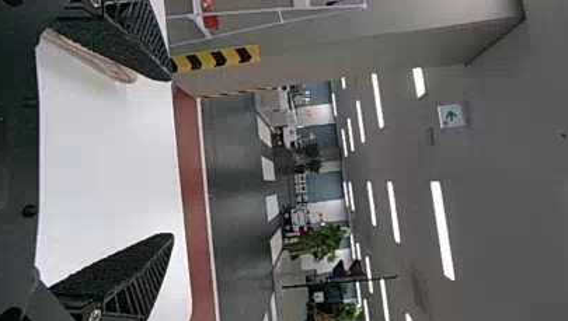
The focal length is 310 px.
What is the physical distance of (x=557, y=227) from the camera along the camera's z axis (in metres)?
2.007

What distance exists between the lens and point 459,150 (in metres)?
3.232

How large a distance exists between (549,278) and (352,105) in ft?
19.205

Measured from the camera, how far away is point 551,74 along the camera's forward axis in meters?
1.897

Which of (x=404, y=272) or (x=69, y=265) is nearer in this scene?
(x=69, y=265)

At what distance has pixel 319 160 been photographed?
819.6 centimetres

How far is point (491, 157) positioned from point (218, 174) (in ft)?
9.267

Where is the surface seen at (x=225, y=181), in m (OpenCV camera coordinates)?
(-0.737, 0.263, 3.861)

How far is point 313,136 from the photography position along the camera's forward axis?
8205 mm

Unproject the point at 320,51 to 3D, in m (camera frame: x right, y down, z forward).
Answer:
(0.280, -0.838, 2.306)

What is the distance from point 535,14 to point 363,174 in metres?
5.601

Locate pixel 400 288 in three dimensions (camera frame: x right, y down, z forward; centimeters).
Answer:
(247.2, 270.8, 639.2)

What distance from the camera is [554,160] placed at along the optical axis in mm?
1960

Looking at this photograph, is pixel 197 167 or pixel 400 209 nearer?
pixel 197 167

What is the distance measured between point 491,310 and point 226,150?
3.477 metres

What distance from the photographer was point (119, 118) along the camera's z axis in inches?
18.97

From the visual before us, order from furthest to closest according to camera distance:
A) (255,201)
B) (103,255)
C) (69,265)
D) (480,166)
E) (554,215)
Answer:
(255,201), (480,166), (554,215), (103,255), (69,265)

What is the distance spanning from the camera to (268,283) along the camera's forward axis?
5.710 m

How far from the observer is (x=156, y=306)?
52.6cm

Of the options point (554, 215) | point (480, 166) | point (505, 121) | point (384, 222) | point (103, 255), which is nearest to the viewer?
point (103, 255)

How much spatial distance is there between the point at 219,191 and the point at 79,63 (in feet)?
10.727

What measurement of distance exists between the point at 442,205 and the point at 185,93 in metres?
3.338

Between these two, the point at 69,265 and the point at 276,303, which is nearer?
the point at 69,265
